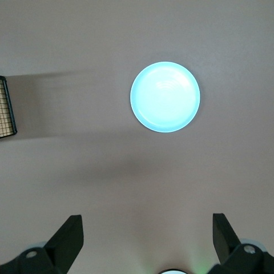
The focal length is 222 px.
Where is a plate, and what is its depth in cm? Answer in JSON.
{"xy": [166, 96], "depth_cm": 59.8}
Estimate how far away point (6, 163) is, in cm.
63.8
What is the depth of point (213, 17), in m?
0.564
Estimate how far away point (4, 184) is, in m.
0.650
